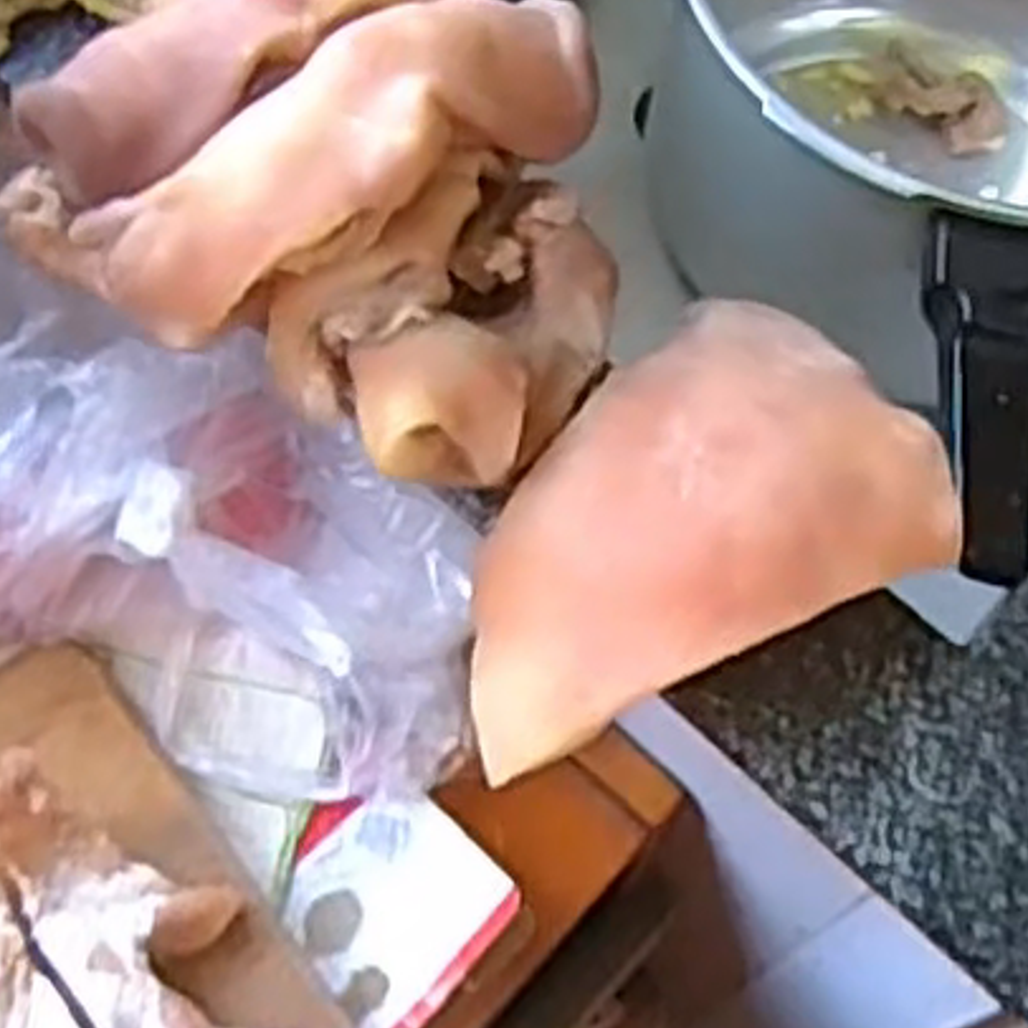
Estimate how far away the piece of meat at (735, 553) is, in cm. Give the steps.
Endpoints: (469, 670), (942, 439)
Actual size ≈ 16.4 cm
Apparent size = √((942 - 469)² + (670 - 439)²) = 526 px
Focal length ≈ 1590 px
Depth = focal length × actual size / apparent size = 1590 × 16.4 / 526 = 49.6 cm
